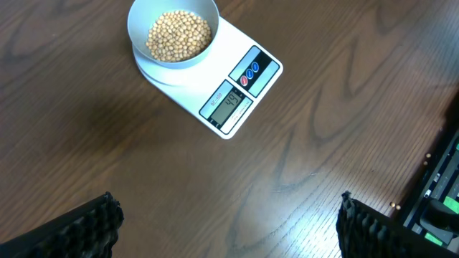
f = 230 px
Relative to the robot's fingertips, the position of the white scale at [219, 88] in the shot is higher.
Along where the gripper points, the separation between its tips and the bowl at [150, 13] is 30 centimetres.
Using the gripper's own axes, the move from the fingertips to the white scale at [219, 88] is 2 centimetres to the left, 3 centimetres down and 27 centimetres forward.
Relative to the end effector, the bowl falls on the left.
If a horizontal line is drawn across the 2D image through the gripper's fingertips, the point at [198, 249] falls below it.
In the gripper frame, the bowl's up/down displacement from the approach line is 8 centimetres up.
